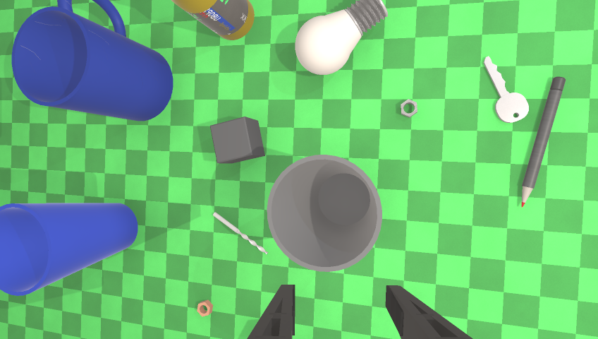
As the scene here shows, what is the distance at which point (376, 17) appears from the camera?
0.969 feet

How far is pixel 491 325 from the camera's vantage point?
0.997ft

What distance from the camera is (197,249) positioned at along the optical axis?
0.37 metres

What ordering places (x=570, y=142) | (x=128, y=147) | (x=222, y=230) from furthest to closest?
1. (x=128, y=147)
2. (x=222, y=230)
3. (x=570, y=142)

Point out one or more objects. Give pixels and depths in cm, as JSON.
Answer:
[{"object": "cube", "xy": [237, 140], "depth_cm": 32.2}, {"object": "bulb", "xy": [336, 35], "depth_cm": 29.0}, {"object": "nut", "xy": [411, 102], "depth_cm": 31.1}, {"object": "key", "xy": [506, 99], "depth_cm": 29.5}, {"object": "pen", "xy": [542, 137], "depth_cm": 28.5}, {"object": "cup", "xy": [324, 212], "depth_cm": 33.4}]

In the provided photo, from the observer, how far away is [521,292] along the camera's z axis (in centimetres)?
29.8

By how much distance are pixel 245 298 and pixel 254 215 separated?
8.1 cm

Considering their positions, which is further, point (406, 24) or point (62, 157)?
point (62, 157)

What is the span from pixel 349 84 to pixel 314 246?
0.486ft

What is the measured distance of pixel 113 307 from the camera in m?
0.40

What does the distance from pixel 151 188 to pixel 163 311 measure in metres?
0.13

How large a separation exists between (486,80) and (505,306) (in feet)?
0.60

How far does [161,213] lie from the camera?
381 mm

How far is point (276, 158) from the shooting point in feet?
1.14

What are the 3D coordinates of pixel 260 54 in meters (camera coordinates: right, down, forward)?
(-0.036, -0.108, 0.351)

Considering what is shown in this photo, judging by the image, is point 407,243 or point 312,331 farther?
point 312,331

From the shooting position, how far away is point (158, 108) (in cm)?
37.0

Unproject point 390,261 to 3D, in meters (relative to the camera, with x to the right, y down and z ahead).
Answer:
(0.079, 0.079, 0.324)
